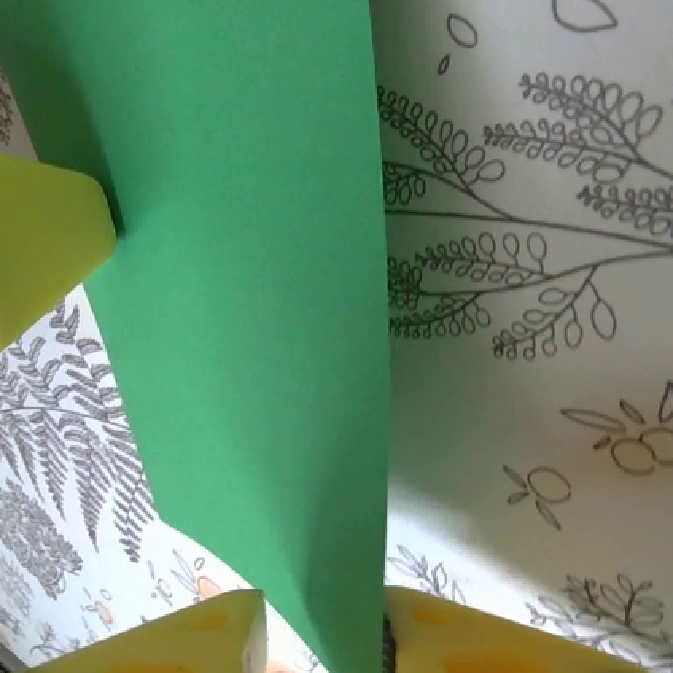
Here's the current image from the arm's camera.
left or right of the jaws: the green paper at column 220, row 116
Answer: Left!
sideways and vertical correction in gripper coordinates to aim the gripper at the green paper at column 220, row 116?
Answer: Left 14 mm; up 68 mm.
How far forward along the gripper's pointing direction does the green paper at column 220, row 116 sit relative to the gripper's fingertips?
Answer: Approx. 29 mm.
